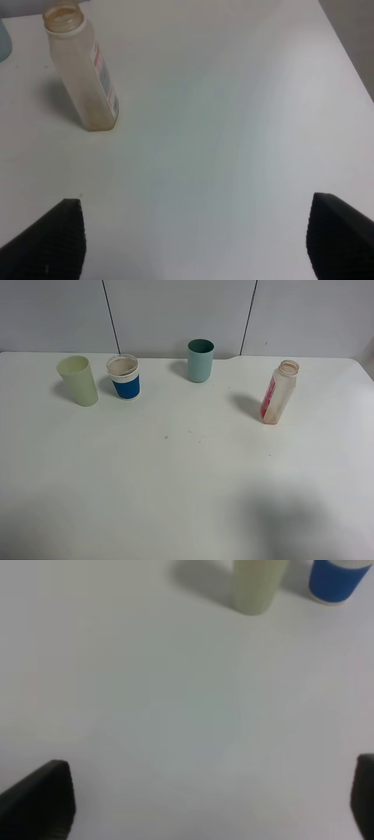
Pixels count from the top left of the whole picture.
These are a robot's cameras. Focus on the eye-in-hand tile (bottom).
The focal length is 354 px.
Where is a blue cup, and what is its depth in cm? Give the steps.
Location: (339, 581)
Opposite edges: (309, 582), (359, 582)
Apparent span = 359 - 309 = 50 px
Actual span ≈ 5.6 cm
Depth = focal length × actual span / apparent span = 354 × 5.6 / 50 = 39.6 cm
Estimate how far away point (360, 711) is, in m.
0.35
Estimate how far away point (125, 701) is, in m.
0.35
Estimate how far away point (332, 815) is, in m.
0.29
